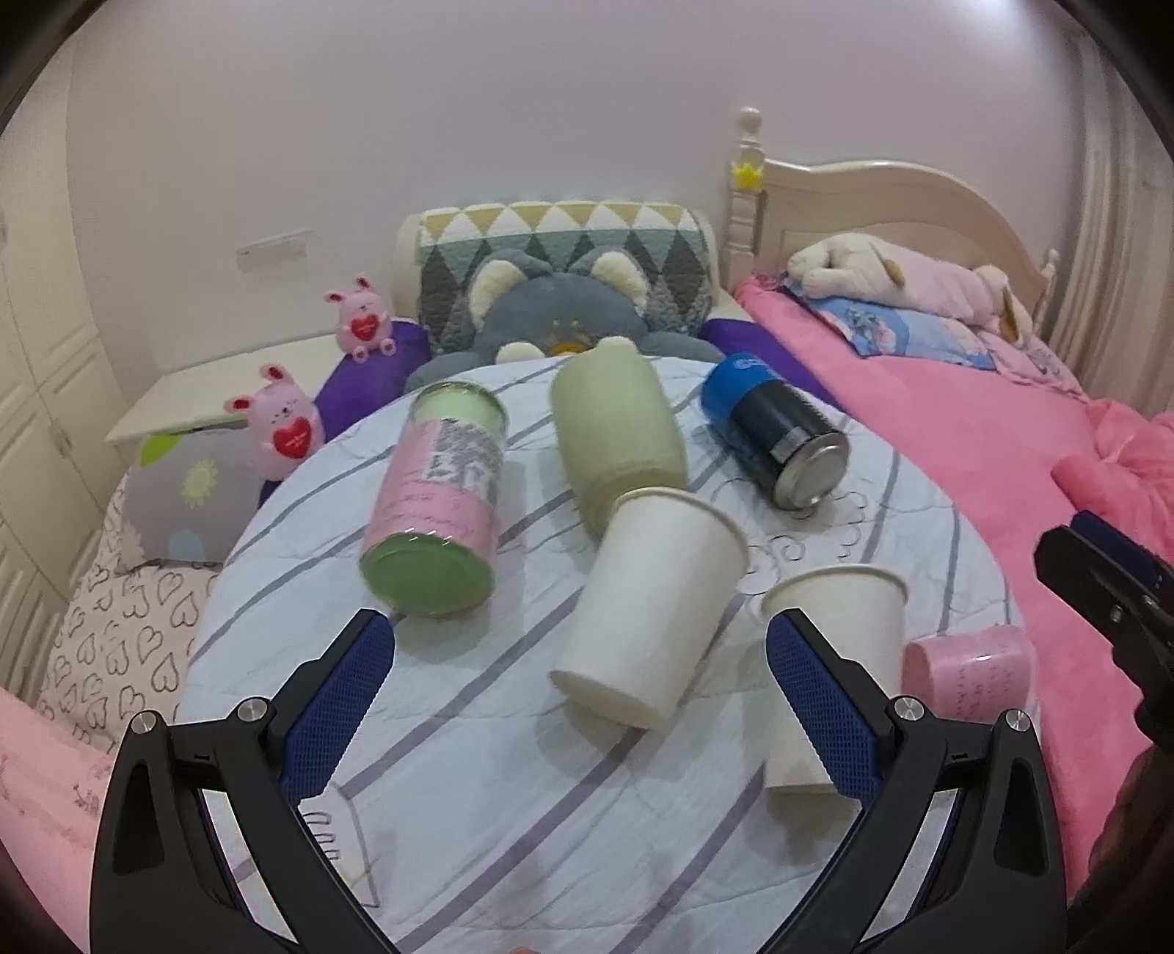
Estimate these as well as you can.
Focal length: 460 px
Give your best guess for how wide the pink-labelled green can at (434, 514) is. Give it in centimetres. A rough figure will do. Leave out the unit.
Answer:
6
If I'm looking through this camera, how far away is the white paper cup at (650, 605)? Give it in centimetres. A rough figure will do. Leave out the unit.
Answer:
16
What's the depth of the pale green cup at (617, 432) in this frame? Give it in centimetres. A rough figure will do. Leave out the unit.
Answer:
24
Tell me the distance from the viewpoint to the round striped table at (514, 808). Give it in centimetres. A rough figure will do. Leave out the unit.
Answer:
15
